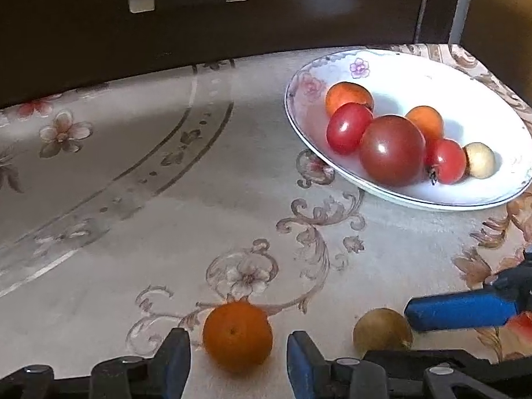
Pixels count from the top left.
**Looking at the front of a transparency of this image, is the orange located at (x=236, y=329) on the right or left of the dark red tomato located at (x=391, y=152)?**
left

**Exchanging the orange located at (x=236, y=329) with the dark red tomato located at (x=391, y=152), does the orange located at (x=236, y=329) travel toward the image's right or left side?**
right

**When the white bowl located at (x=401, y=82) is dragged toward the photo's centre, which side of it trails, right or left?**
right

